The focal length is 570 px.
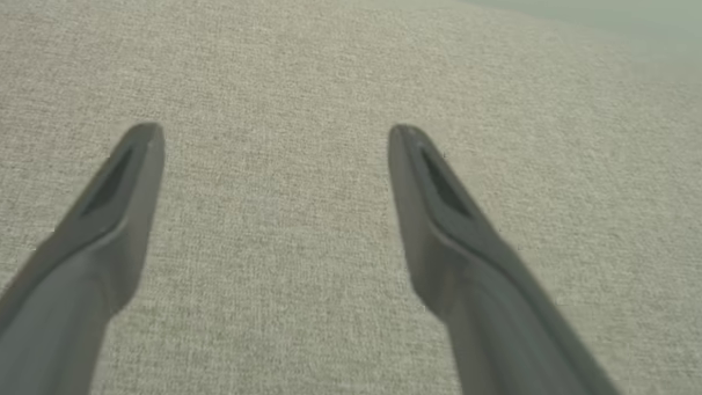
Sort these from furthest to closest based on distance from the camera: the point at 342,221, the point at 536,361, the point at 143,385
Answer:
the point at 342,221 > the point at 143,385 > the point at 536,361

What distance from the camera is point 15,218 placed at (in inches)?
7.51

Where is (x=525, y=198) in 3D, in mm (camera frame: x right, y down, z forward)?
(80, -1, 282)

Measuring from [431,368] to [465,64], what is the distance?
20.8cm

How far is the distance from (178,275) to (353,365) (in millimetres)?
67

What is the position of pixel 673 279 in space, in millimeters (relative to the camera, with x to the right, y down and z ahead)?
(139, 34, 277)

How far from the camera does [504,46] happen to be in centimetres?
39.5

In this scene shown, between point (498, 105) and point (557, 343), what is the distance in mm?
271

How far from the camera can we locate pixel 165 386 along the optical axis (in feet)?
0.578

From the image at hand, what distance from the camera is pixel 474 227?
0.087m

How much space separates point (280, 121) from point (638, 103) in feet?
0.806

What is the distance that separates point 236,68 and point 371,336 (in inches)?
5.89

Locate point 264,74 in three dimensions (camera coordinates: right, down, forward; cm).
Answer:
(-4.4, -6.3, 28.6)

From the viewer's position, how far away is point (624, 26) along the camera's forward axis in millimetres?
844

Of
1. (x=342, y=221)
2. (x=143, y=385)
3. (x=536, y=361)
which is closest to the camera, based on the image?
(x=536, y=361)

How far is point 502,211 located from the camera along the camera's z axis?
0.270 meters

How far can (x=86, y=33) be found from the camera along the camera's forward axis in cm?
26.7

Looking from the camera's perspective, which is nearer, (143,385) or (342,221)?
(143,385)

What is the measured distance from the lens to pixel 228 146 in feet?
0.804

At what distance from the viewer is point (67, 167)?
0.211 metres

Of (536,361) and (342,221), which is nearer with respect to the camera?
(536,361)

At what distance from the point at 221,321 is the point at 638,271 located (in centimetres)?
18.4
